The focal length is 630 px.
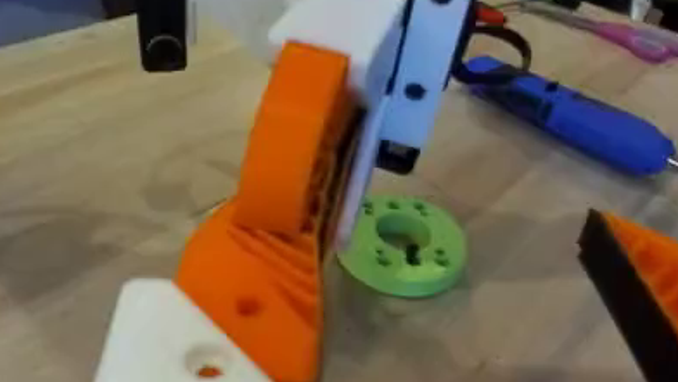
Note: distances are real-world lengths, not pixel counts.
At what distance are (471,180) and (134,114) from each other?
0.291m

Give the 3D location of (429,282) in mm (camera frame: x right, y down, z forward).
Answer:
(56, 57, 398)

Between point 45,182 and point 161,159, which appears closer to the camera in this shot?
point 45,182

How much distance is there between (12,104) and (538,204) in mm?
443

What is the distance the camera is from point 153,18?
1.094ft

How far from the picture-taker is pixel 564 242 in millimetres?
481

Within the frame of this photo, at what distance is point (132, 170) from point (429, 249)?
229 mm

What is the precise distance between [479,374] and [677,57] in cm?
63.4

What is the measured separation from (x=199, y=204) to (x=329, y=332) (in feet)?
0.468

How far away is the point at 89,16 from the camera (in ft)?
5.340

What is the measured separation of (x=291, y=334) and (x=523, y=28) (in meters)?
0.795

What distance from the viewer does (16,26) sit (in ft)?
4.838

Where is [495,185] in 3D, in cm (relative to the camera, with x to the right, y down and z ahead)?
(12.8, -0.4, 52.9)

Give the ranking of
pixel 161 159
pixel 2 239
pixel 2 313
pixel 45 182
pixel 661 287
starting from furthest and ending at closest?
pixel 161 159 > pixel 45 182 > pixel 2 239 > pixel 2 313 > pixel 661 287

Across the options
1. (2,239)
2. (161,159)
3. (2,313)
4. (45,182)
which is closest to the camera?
(2,313)

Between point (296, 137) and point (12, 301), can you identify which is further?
point (12, 301)

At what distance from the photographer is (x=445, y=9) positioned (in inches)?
8.71

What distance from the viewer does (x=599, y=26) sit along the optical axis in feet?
2.840

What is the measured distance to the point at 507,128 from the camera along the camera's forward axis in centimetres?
61.3

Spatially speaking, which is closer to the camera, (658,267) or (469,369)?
(658,267)

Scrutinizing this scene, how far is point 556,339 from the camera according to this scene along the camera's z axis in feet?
1.311

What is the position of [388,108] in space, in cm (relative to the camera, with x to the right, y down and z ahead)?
(1.9, -3.2, 25.0)

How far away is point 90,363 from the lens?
0.327 meters
